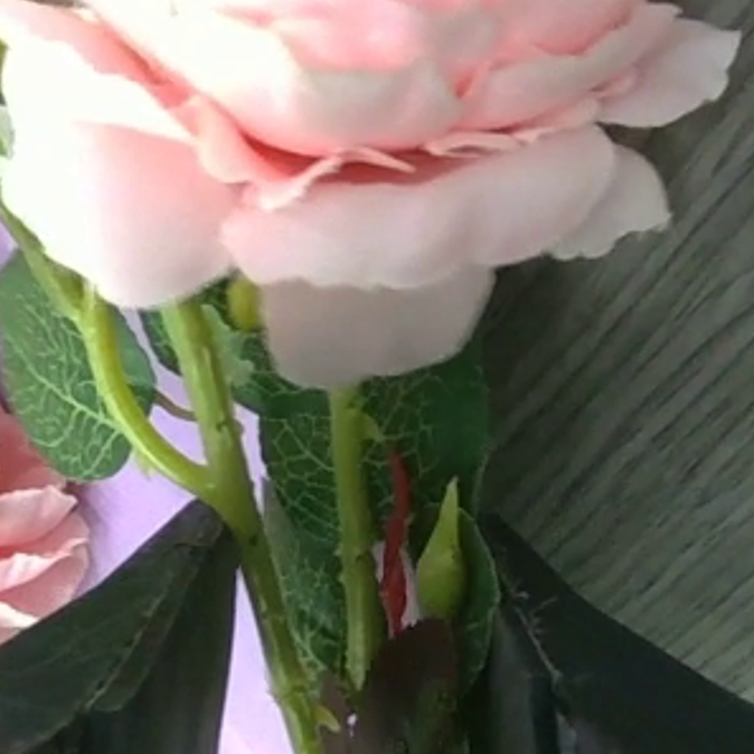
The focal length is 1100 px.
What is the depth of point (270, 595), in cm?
13.5
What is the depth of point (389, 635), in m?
0.126
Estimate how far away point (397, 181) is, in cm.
9.1
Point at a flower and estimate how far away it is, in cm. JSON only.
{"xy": [338, 64], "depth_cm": 8.7}
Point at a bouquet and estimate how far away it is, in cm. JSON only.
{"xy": [280, 36], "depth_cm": 8.7}
